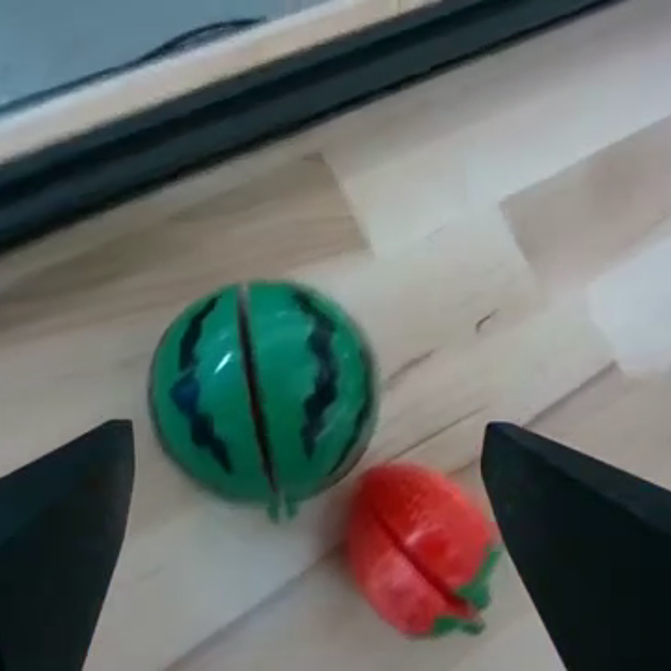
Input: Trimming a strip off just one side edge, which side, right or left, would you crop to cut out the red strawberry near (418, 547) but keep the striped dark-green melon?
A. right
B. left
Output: A
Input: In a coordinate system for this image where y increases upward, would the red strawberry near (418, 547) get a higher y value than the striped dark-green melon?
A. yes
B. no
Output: B
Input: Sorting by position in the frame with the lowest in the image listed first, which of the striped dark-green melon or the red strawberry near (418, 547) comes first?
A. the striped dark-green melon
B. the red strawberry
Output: B
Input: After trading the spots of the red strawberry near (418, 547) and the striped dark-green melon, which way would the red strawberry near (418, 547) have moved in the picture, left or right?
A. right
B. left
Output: B
